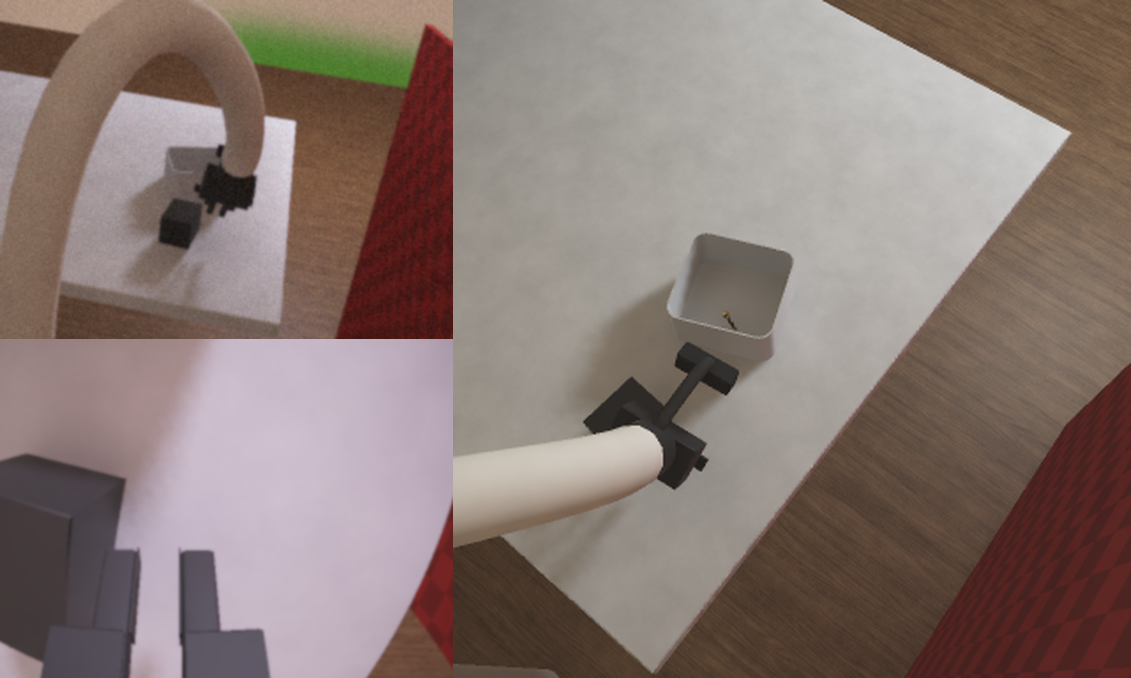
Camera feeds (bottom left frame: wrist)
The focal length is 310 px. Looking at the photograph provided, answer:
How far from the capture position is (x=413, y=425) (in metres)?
0.129

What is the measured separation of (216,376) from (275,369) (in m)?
0.025

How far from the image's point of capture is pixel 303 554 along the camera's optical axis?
0.490ft

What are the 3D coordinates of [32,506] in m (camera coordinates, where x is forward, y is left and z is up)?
(0.085, 0.061, 0.001)

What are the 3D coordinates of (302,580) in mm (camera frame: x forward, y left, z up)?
(154, -39, -37)

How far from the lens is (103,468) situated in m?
0.137

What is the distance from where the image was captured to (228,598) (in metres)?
0.157

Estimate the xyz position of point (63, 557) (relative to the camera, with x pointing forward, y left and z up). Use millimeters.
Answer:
(90, 52, -16)

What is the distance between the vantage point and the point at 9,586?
0.095m

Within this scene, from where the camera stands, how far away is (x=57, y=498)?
95 millimetres

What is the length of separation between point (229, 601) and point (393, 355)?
14.7 cm

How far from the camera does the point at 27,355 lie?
0.119 metres

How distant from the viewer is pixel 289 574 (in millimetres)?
153

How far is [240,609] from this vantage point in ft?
0.523
